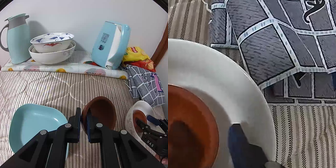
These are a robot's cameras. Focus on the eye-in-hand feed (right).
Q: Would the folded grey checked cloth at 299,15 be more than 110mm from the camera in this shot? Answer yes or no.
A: yes
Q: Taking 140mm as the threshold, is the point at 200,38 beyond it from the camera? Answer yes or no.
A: yes
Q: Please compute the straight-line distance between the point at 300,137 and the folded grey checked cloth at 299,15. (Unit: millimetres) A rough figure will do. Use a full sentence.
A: The point at 300,137 and the folded grey checked cloth at 299,15 sit about 124mm from each other.
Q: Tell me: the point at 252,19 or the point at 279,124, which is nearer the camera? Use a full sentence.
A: Measured from the camera, the closer of the point at 252,19 and the point at 279,124 is the point at 252,19.
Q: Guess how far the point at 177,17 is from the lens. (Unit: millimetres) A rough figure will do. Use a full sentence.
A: Seen from the camera, the point at 177,17 lies at a depth of 195mm.
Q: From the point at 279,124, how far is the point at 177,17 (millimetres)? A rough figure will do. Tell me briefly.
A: Straight-line distance, the point at 279,124 to the point at 177,17: 154mm.
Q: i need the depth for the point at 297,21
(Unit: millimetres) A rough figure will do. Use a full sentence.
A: From where the picture was taken, the point at 297,21 is about 191mm away.
